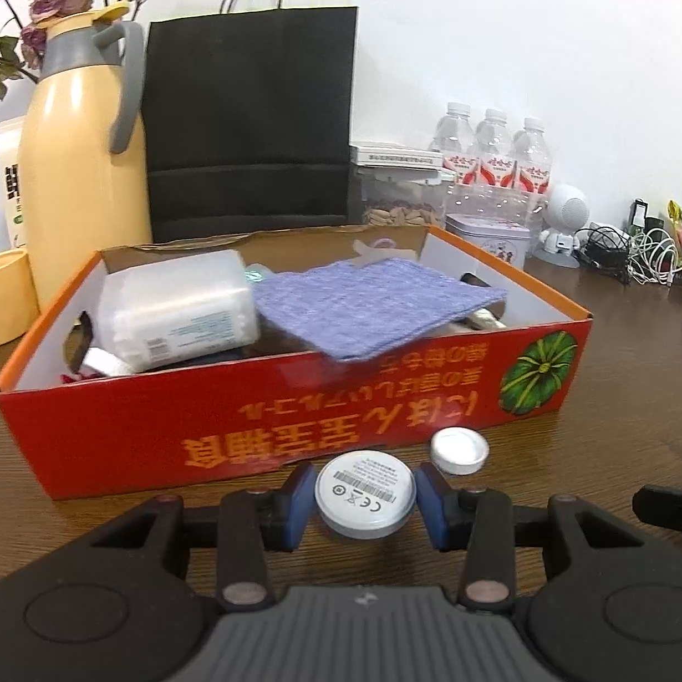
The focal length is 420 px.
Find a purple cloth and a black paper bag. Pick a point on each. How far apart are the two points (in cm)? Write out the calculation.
Purple cloth: at (370, 308), depth ≈ 19.2 cm
Black paper bag: at (248, 122), depth ≈ 39.9 cm
Offset in the image plane ≈ 29.0 cm
Depth offset = 39.9 − 19.2 = 20.7 cm
Total distance = √(offset in the image plane² + depth offset²) = √(29.0² + 20.7²) = 35.6 cm
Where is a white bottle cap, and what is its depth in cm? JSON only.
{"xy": [459, 452], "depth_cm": 21.3}
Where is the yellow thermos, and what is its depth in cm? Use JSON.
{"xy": [87, 156], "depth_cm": 26.2}
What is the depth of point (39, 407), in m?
0.14
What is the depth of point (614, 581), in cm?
5.5
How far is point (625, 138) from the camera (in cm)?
56.7
